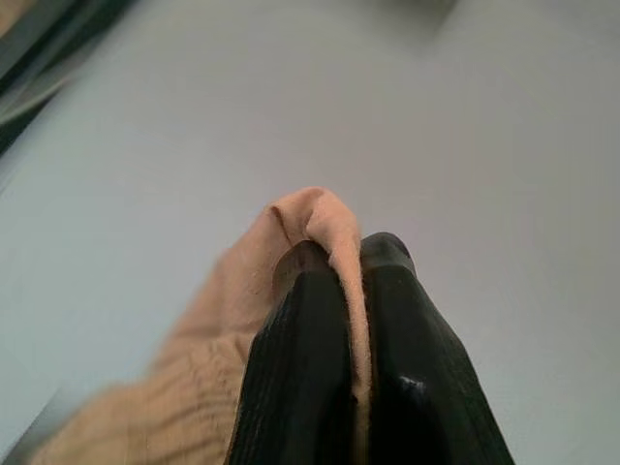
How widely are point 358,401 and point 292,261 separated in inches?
1.22

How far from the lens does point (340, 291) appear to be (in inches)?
2.67

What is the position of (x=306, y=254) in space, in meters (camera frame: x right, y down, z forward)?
(0.000, 0.006, 0.079)

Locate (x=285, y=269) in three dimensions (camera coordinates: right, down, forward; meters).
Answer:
(-0.005, 0.009, 0.079)

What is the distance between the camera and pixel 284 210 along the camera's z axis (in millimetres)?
104

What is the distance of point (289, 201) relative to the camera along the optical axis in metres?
0.104

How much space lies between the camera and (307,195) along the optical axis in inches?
4.02

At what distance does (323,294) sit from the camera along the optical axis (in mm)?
65

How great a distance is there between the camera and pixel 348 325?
0.062 meters

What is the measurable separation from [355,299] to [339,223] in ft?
0.070

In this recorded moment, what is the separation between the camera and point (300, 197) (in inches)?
4.05

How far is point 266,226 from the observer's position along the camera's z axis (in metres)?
0.115

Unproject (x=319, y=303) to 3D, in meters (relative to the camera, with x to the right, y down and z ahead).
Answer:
(0.002, 0.012, 0.063)

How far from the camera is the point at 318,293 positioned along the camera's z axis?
65 millimetres
